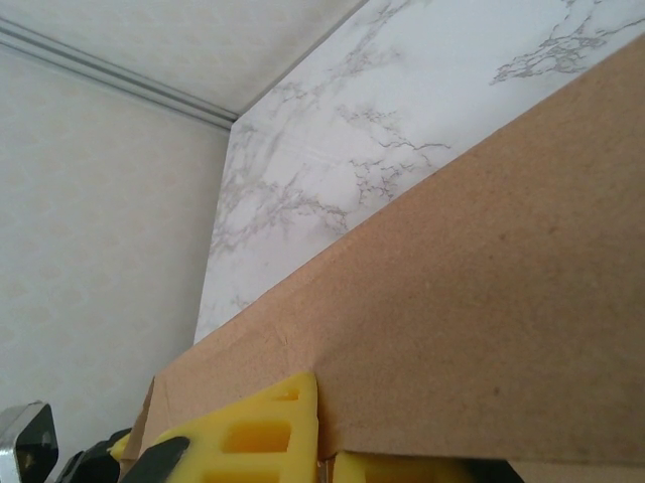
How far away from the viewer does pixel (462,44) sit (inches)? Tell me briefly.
From the lens, pixel (462,44) is about 11.6 in away.
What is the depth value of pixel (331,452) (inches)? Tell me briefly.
Looking through the camera, pixel (331,452) is about 2.7 in away.
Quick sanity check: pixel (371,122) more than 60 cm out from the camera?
no
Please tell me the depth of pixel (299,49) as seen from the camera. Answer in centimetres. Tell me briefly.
The range from the camera to pixel (299,49) is 56.5 cm.
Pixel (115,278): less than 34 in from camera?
yes
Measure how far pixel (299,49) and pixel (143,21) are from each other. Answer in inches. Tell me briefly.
The straight-line distance between pixel (299,49) and pixel (143,21) is 8.6 in.
